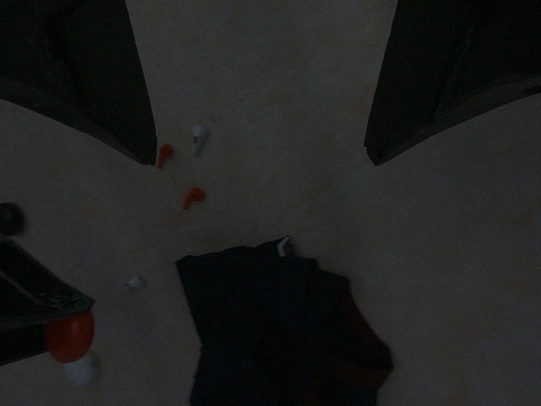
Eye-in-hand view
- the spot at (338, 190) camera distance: 335 millimeters
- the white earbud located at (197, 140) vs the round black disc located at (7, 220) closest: the white earbud
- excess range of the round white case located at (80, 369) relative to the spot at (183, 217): 71 millimeters
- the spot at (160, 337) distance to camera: 439 millimeters
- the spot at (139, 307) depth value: 444 millimeters
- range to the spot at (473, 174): 295 millimeters
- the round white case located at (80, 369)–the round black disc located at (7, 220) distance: 229 millimeters
